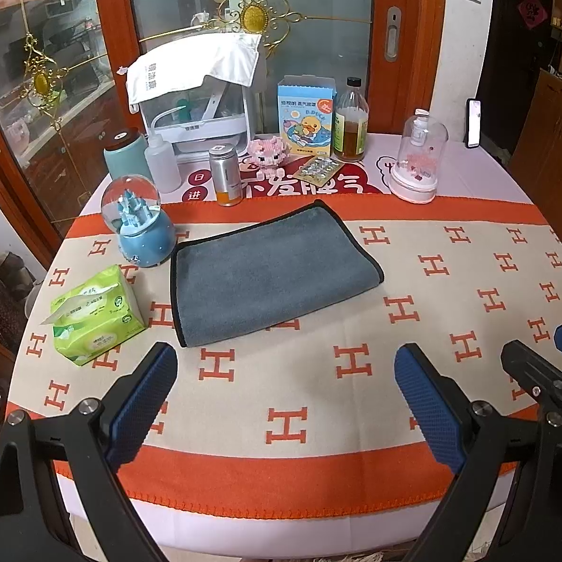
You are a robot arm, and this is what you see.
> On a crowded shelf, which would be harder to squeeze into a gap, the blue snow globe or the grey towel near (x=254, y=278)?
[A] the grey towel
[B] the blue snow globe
A
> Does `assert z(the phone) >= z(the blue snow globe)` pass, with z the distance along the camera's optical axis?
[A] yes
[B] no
A
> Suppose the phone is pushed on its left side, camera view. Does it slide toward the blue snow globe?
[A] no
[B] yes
A
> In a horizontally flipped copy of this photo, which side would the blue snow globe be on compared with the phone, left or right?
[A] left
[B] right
B
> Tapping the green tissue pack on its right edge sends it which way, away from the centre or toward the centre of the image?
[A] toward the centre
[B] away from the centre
B
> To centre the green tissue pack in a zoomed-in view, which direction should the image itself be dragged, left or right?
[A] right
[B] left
A
